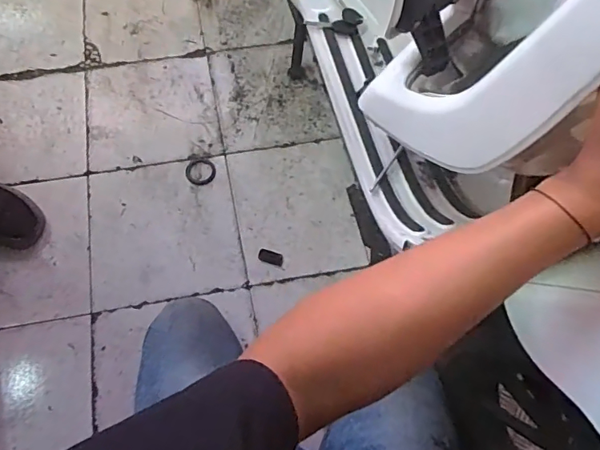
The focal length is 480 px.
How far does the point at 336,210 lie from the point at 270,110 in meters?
0.286

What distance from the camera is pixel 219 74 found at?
43.98 inches

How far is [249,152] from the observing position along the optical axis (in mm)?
1050

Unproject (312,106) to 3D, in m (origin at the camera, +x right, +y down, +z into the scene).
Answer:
(0.026, -0.279, 1.114)

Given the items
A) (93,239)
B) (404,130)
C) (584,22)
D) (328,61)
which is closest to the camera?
(584,22)

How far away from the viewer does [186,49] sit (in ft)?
3.723

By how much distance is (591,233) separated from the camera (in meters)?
0.311

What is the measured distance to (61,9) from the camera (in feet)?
3.677

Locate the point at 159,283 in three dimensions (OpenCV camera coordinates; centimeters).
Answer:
(-27.2, 11.0, 91.5)

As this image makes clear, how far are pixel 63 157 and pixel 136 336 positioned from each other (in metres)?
0.435

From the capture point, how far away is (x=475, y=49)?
53.9 centimetres

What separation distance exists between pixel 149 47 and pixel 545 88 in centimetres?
102.5

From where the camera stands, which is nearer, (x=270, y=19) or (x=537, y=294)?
(x=537, y=294)

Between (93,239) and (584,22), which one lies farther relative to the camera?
(93,239)

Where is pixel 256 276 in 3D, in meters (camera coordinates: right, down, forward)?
(-0.089, 0.097, 0.948)

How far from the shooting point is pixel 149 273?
0.919 meters

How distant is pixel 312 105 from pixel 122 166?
45.3cm

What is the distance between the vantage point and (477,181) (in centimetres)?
65.2

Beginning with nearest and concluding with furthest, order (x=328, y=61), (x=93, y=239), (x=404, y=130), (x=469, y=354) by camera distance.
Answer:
(x=404, y=130) < (x=328, y=61) < (x=469, y=354) < (x=93, y=239)

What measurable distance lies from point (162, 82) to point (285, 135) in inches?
12.71

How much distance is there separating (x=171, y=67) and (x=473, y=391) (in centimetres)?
90.5

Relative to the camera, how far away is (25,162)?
97.2 centimetres

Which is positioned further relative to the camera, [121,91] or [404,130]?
[121,91]
